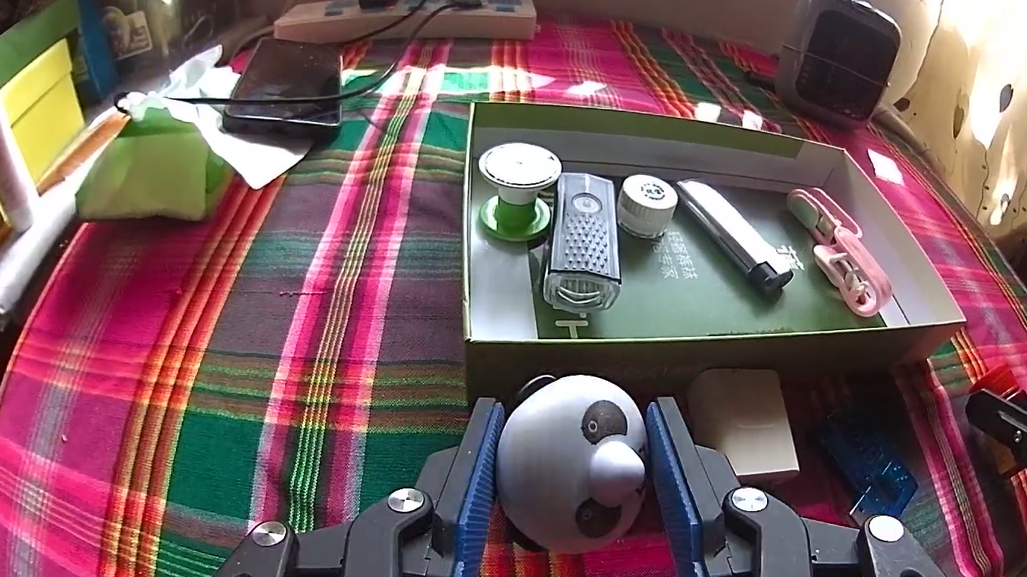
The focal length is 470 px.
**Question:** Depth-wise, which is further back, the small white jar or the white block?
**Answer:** The small white jar

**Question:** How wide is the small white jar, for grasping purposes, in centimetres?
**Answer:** Roughly 2.7 centimeters

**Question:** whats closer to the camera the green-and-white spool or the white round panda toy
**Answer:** The white round panda toy

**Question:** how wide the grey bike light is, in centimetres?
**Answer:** Roughly 2.6 centimeters

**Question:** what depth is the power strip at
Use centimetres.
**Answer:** Roughly 35.3 centimeters

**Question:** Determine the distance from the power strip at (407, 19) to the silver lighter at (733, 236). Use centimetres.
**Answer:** Roughly 34.4 centimeters

